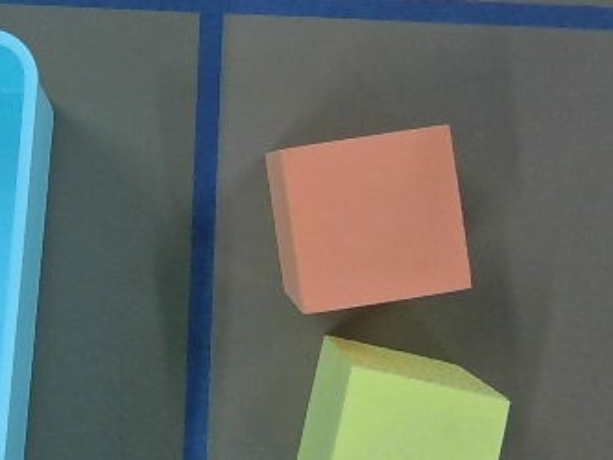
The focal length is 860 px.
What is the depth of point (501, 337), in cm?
37.4
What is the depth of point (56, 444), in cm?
37.0
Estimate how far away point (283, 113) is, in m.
0.370
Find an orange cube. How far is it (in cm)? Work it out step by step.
Location: (368, 211)
Endpoints: (357, 139), (381, 302)
Size in the image = √((381 − 357)² + (302 − 139)²) = 165 px
Actual size ≈ 6.0 cm
Depth = focal length × actual size ÷ size in the image = 860 × 6.0 ÷ 165 = 31.3 cm
